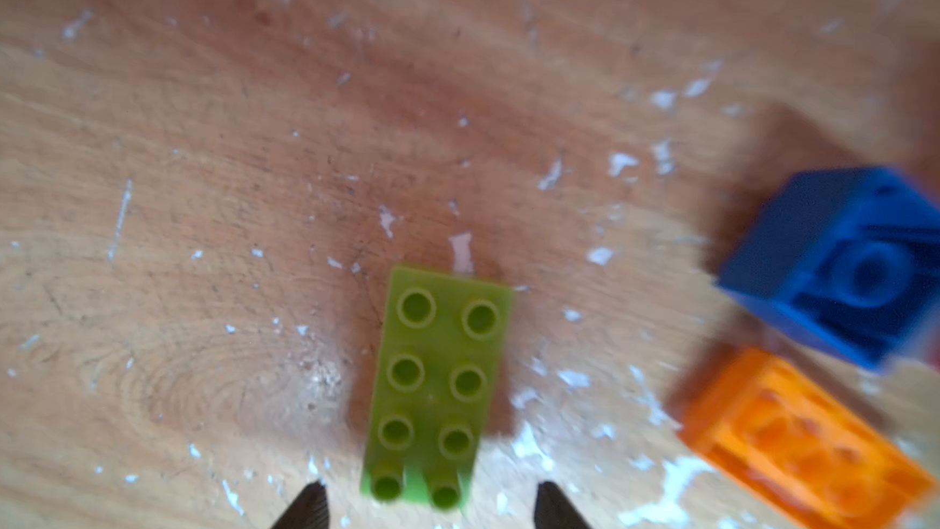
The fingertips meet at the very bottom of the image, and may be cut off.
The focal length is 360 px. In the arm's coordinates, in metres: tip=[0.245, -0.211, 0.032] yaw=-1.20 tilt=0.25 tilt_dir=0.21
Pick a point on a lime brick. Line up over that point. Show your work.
Lime brick: pixel (437, 385)
Spot straight below the gripper: (428, 499)
Offset right in the image ~ 0.003 m
Offset up in the image ~ 0.029 m
Image right, in the arm's axes = (cos(yaw), sin(yaw)) = (cos(-1.20), sin(-1.20)) = (0.362, -0.932)
Image up, in the arm's axes = (-sin(yaw), cos(yaw)) = (0.932, 0.362)
Move = offset right * image right + offset up * image up = 0.003 * (0.362, -0.932) + 0.029 * (0.932, 0.362) = (0.028, 0.008) m
Target = tip + move = (0.245, -0.211) + (0.028, 0.008) = (0.273, -0.203) m
Distance to move = sqrt(0.028**2 + 0.008**2) = 0.029 m
Already lined up (within 0.02 m)? 0.029 >= 0.02, so no
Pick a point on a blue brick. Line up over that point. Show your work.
Blue brick: pixel (846, 266)
Spot straight below the gripper: (428, 499)
Offset right in the image ~ 0.091 m
Offset up in the image ~ 0.058 m
Image right, in the arm's axes = (cos(yaw), sin(yaw)) = (cos(-1.20), sin(-1.20)) = (0.362, -0.932)
Image up, in the arm's axes = (-sin(yaw), cos(yaw)) = (0.932, 0.362)
Move = offset right * image right + offset up * image up = 0.091 * (0.362, -0.932) + 0.058 * (0.932, 0.362) = (0.087, -0.064) m
Target = tip + move = (0.245, -0.211) + (0.087, -0.064) = (0.332, -0.275) m
Distance to move = sqrt(0.087**2 + (-0.064)**2) = 0.108 m
Already lined up (within 0.02 m)? 0.108 >= 0.02, so no
